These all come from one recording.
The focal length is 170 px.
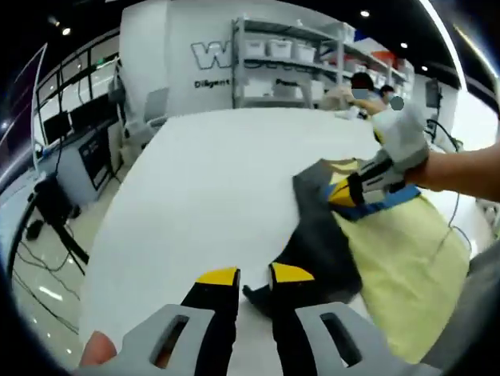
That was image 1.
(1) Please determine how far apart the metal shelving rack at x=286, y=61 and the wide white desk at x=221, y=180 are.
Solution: about 211.1 centimetres
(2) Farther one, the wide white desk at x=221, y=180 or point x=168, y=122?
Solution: point x=168, y=122
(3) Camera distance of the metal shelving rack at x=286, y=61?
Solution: about 164.7 centimetres
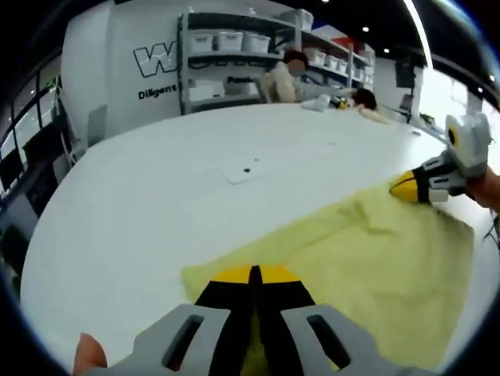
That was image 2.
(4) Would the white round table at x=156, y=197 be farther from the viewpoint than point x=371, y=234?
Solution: yes
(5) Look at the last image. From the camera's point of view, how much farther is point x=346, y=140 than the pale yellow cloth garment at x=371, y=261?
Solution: about 26.3 centimetres
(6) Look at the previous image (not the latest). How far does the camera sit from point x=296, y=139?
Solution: about 51.5 centimetres
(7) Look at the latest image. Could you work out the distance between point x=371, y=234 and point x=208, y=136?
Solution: about 37.5 centimetres
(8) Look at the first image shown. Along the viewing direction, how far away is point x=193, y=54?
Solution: about 179.6 centimetres
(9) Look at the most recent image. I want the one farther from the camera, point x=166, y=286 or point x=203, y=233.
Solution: point x=203, y=233
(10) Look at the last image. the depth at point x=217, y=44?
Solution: about 134.4 centimetres
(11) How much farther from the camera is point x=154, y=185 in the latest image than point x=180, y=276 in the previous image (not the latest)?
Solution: 5.8 centimetres
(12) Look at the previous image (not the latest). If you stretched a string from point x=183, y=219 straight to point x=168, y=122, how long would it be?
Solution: about 71.5 centimetres
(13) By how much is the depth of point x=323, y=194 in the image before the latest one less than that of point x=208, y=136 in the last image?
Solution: 11.6 centimetres
